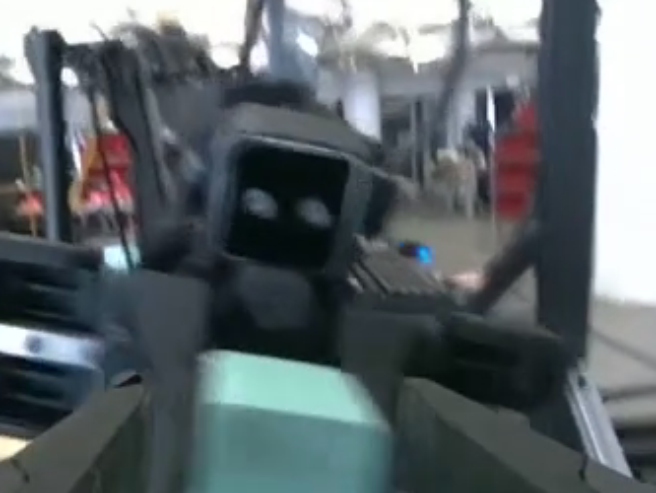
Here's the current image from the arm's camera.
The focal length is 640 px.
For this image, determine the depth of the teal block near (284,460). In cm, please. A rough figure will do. The teal block near (284,460) lies at roughly 12 cm from the camera.
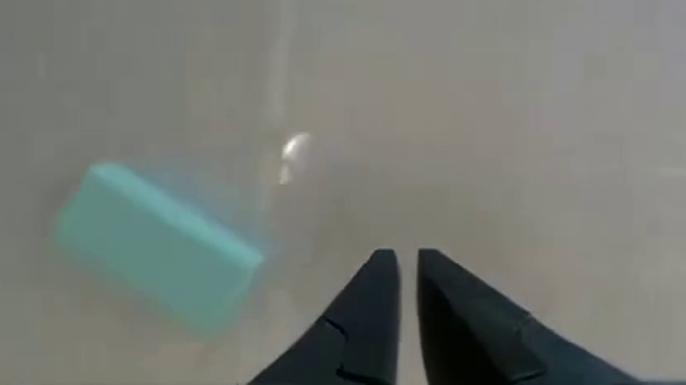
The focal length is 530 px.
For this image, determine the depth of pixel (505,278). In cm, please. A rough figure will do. Pixel (505,278) lies at roughly 19 cm from the camera.
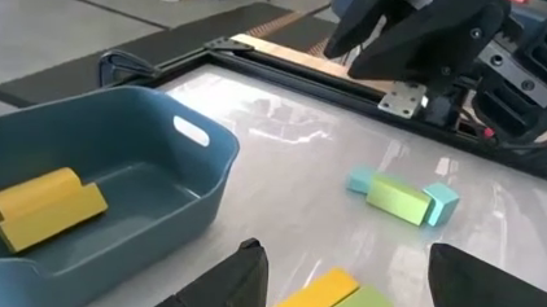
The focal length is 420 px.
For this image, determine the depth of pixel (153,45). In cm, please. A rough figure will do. Pixel (153,45) lies at roughly 306 cm from the camera.
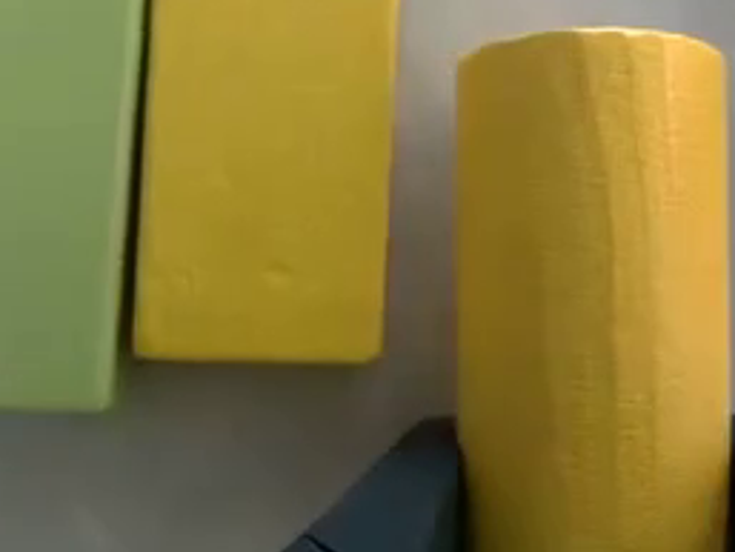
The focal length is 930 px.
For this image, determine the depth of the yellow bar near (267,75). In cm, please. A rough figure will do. The yellow bar near (267,75) lies at roughly 11 cm from the camera.
